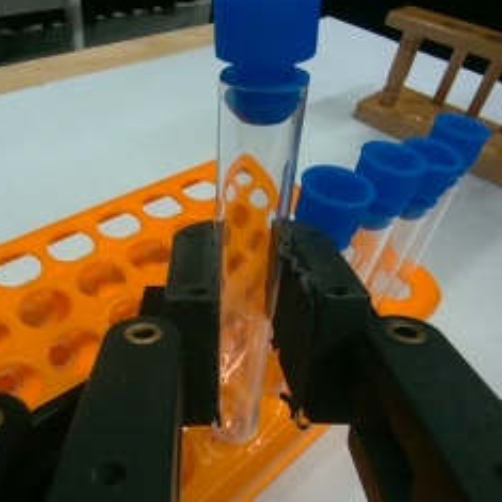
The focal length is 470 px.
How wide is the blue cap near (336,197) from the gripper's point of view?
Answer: 1.2 cm
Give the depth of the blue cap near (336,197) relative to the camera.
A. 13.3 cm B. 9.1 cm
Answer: B.
